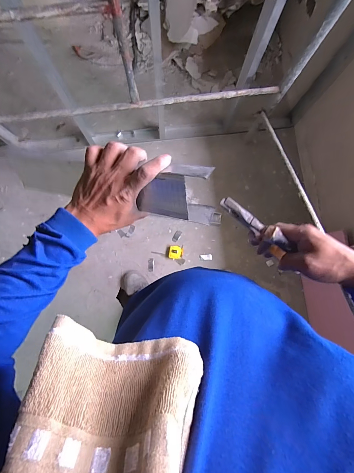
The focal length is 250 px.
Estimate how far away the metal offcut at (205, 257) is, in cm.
140.0
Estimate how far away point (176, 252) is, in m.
1.355
